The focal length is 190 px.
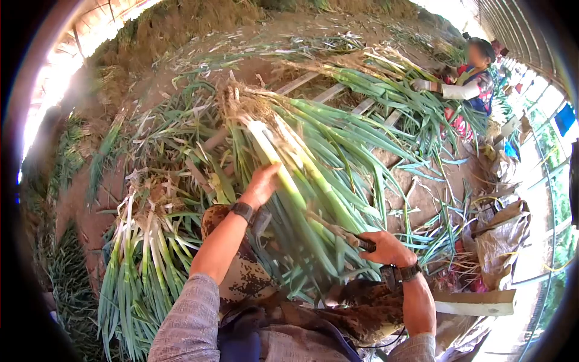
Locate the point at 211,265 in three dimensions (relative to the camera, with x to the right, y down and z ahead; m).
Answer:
(-0.184, 0.166, 0.317)

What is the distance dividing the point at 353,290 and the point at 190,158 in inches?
32.90

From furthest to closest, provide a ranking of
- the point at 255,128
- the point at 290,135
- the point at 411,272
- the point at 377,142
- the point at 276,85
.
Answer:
the point at 276,85 > the point at 377,142 > the point at 290,135 > the point at 255,128 > the point at 411,272

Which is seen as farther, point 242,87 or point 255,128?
point 242,87

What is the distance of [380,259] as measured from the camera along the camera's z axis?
1.255ft

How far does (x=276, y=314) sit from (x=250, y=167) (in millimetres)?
479

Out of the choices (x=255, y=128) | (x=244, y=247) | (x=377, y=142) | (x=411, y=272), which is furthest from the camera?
(x=377, y=142)

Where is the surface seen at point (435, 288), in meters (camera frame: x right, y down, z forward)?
(0.780, 0.614, 0.746)

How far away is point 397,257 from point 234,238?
38.1 cm

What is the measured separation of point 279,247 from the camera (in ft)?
1.964

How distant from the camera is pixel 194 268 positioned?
1.007ft

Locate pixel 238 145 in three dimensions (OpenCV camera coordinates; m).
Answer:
(-0.240, -0.146, 0.660)

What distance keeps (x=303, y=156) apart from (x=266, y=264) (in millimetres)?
379

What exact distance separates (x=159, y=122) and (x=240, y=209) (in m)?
1.278

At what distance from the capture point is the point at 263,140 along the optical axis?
1.737ft

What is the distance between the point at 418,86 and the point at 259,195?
108.8cm

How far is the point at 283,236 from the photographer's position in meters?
0.589

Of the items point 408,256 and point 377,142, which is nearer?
point 408,256

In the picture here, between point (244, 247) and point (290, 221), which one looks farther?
point (290, 221)

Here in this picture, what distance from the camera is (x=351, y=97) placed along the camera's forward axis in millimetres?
1300

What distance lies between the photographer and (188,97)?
1176 millimetres

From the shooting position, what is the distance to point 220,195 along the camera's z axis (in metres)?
0.611

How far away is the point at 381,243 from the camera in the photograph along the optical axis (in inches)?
15.76
